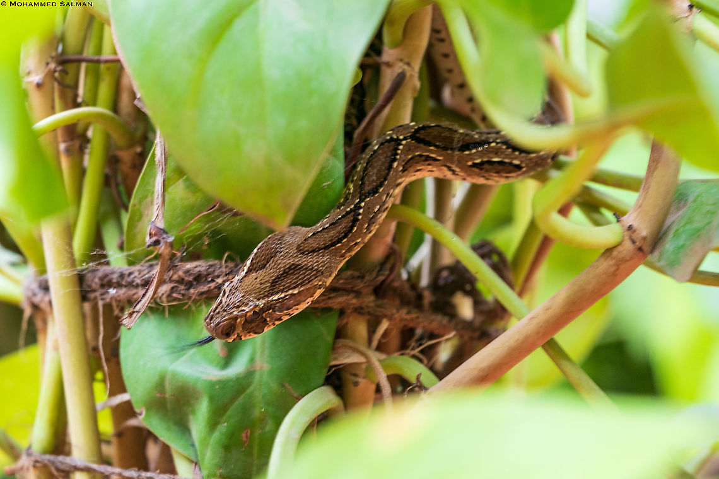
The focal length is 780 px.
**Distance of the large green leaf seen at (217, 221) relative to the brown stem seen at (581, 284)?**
The distance is about 17.2 cm.

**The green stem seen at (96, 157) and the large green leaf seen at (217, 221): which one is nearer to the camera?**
That would be the large green leaf.

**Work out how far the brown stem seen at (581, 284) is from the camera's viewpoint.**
Somewhere near 34.4 cm.

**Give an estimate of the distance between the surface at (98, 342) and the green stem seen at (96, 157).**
Best guess: 11.3 cm.

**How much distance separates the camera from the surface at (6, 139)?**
It's roughly 28.6 cm from the lens.

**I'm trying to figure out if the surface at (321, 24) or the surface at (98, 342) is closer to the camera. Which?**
Going with the surface at (321, 24).

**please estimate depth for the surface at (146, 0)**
It's about 28.6 cm away.

